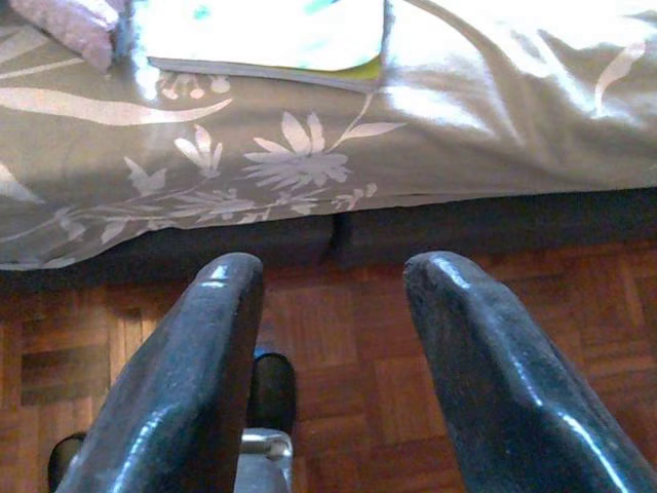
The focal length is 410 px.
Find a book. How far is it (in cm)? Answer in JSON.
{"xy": [268, 35], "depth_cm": 26.2}
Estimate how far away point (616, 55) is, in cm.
31.1
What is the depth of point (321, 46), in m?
0.26
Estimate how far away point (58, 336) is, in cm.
65.6
